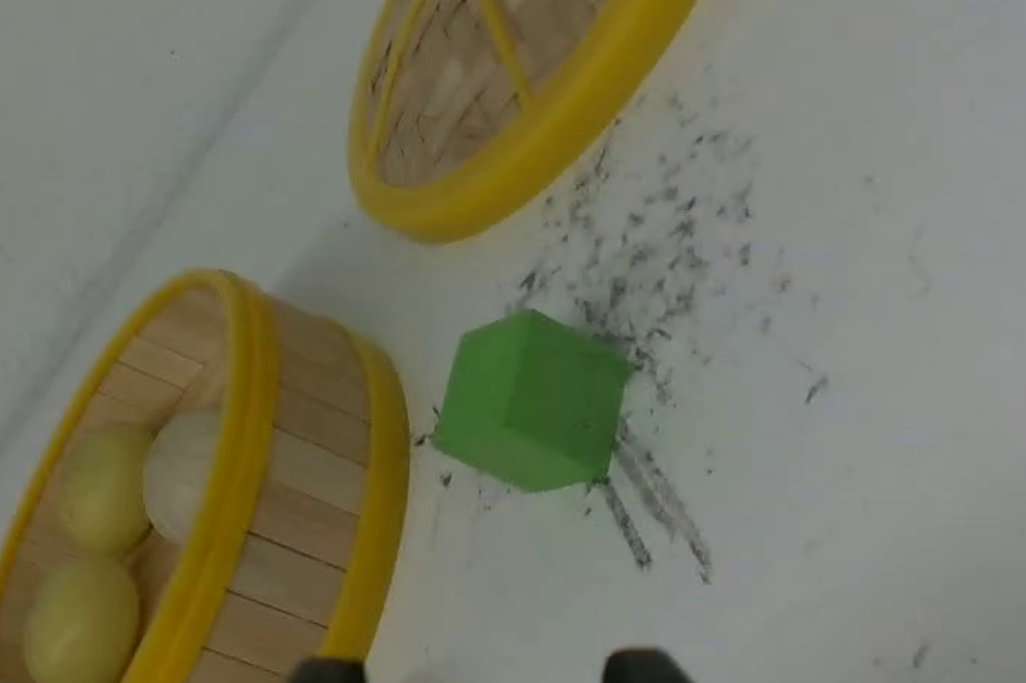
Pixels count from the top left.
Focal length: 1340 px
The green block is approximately 0.045m in width.
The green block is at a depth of 0.336m.
